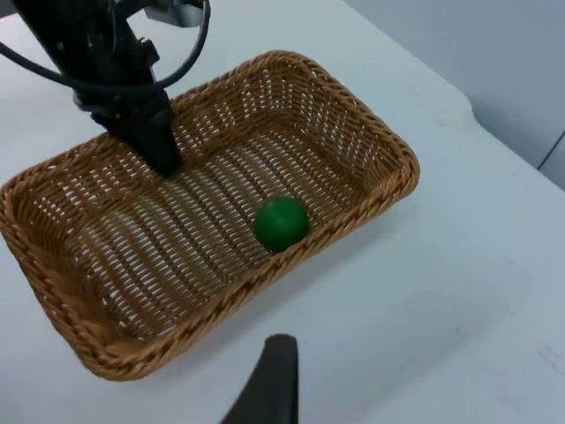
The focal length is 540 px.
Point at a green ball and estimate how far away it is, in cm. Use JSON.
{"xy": [281, 220], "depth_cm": 50.2}
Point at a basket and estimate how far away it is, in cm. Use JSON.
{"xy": [136, 260], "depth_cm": 51.6}
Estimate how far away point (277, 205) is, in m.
0.512
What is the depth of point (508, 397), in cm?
51.0
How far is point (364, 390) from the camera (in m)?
0.498
